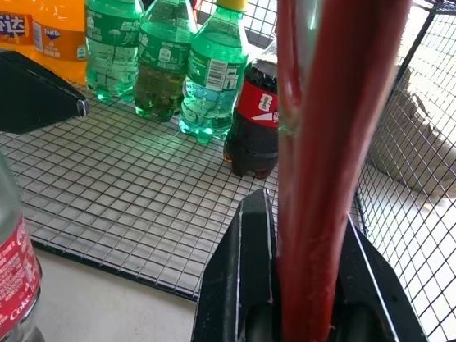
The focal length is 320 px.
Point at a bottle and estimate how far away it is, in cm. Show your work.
Position in the image: (167, 27)
Edge pixels: (140, 43), (189, 47)
Size in the image = √((189 − 140)² + (47 − 43)²) = 49 px
Real size ≈ 4.8 cm
Depth = focal length × real size ÷ size in the image = 320 × 4.8 ÷ 49 = 31.3 cm
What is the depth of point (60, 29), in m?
0.333
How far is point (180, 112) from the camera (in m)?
0.354
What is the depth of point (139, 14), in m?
0.334
